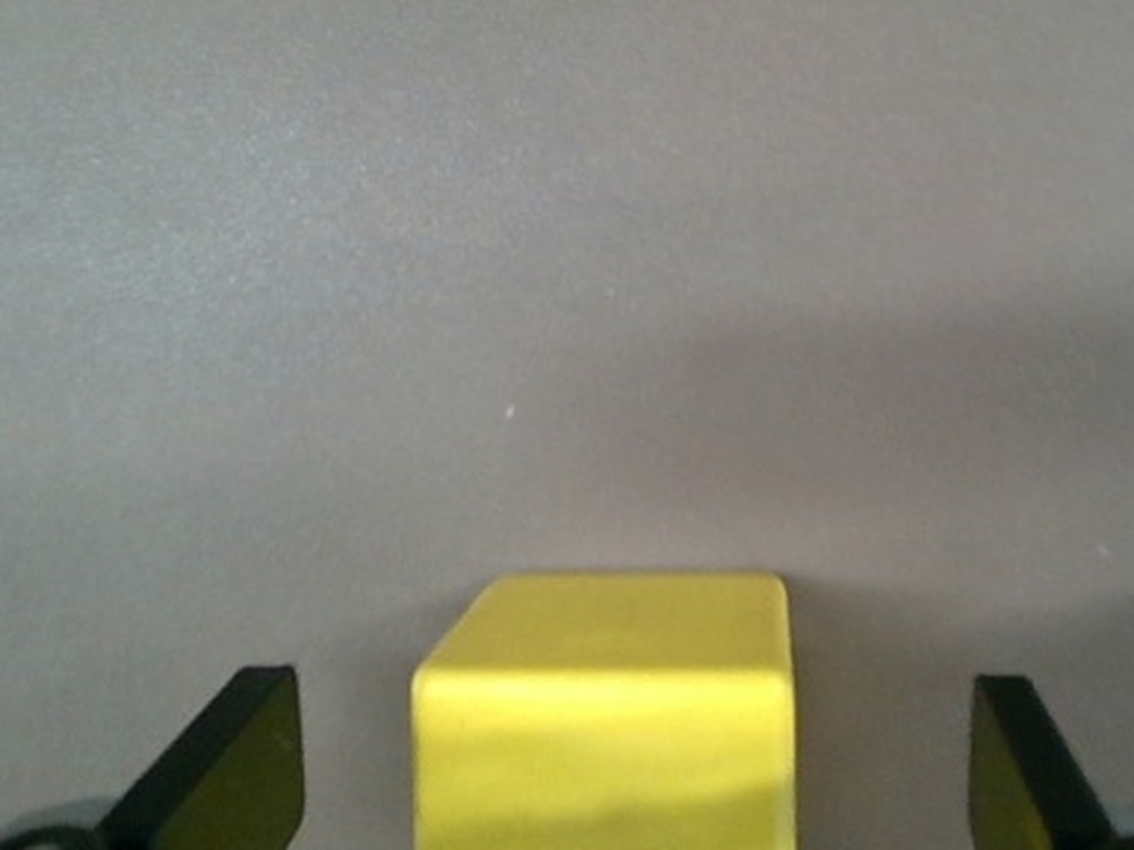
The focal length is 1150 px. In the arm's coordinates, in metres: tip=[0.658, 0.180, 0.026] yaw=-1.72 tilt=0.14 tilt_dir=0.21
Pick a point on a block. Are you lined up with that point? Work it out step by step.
Block: pixel (603, 786)
Going straight down, the gripper lands at: (646, 703)
Gap right in the image ~ -0.004 m
Gap up in the image ~ -0.004 m
Image right, in the arm's axes = (cos(yaw), sin(yaw)) = (cos(-1.72), sin(-1.72)) = (-0.149, -0.989)
Image up, in the arm's axes = (-sin(yaw), cos(yaw)) = (0.989, -0.149)
Move = gap right * image right + gap up * image up = -0.004 * (-0.149, -0.989) + (-0.004) * (0.989, -0.149) = (-0.003, 0.005) m
Goal = tip + move = (0.658, 0.180) + (-0.003, 0.005) = (0.655, 0.185) m
Length of the move = sqrt((-0.003)**2 + 0.005**2) = 0.006 m
Lined up (within 0.02 m)? 0.006 < 0.02, so yes
